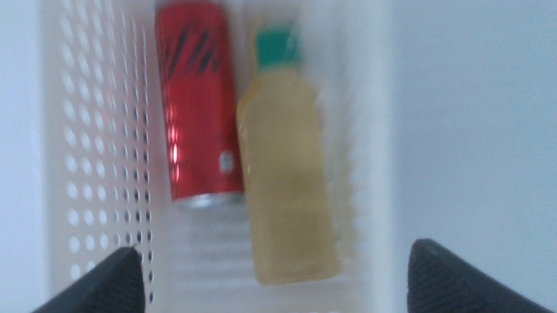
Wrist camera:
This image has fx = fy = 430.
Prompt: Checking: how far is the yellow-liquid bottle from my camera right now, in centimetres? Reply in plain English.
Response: The yellow-liquid bottle lies at roughly 27.3 centimetres from the camera.

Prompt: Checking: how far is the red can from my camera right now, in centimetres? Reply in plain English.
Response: The red can lies at roughly 28.7 centimetres from the camera.

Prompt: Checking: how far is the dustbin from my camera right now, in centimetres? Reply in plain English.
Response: The dustbin lies at roughly 27.9 centimetres from the camera.

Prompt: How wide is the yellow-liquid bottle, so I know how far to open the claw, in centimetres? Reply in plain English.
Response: The width of the yellow-liquid bottle is 5.3 centimetres.

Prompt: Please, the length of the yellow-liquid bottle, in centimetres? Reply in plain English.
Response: The longest visible dimension of the yellow-liquid bottle is 16.6 centimetres.

